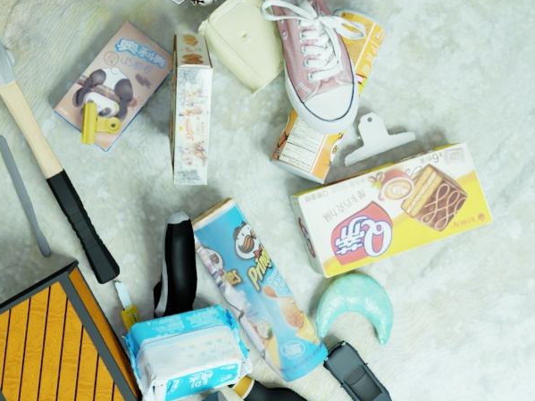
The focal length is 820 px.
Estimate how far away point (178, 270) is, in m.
0.98
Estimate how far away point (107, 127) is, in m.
1.00
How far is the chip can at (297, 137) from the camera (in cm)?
105.3
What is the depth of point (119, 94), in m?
1.04
